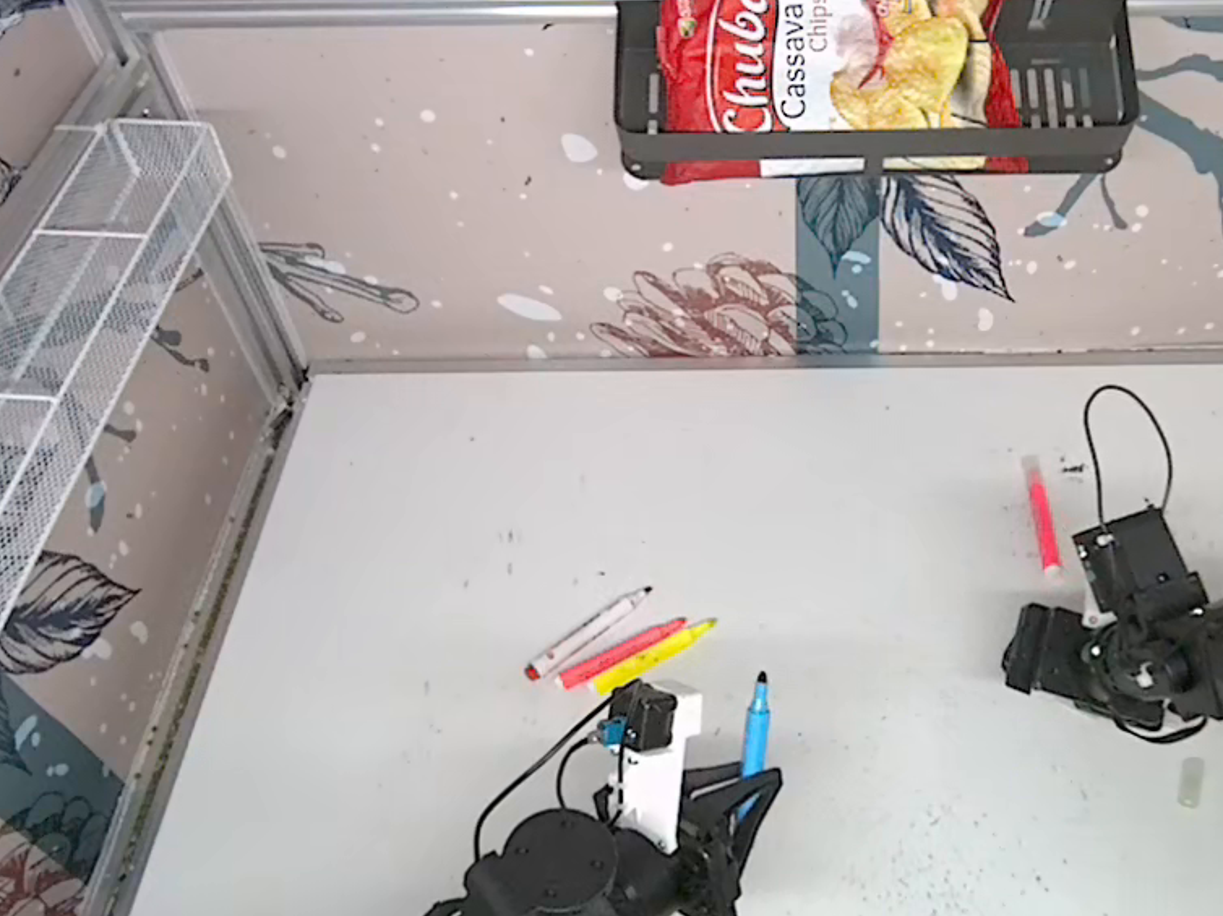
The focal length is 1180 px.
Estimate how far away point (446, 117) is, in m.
1.059
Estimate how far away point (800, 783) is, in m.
0.944
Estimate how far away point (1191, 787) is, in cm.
92.9
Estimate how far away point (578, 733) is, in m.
0.549
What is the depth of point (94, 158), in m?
0.899
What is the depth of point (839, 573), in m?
1.081
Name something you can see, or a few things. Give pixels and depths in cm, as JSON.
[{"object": "blue highlighter pen", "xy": [758, 753], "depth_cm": 74.7}, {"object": "pink-red highlighter pen", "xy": [1040, 500], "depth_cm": 112.6}, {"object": "yellow highlighter pen", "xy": [657, 657], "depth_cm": 100.0}, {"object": "red cassava chips bag", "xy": [759, 33], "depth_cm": 88.6}, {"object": "pink highlighter pen", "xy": [571, 680], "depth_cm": 99.6}, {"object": "black wire basket", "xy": [1079, 64], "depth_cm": 96.3}]
